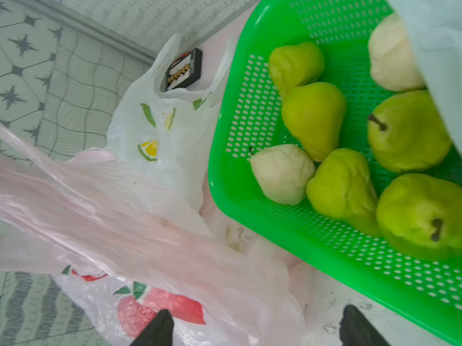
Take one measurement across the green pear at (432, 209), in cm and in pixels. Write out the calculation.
Actual span ≈ 6.2 cm
Opposite edges: (418, 257), (442, 179)
Span in the image = √((442 − 418)² + (257 − 179)²) = 82 px
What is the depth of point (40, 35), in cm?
57.8
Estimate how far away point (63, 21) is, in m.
0.60
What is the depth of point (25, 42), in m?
0.56
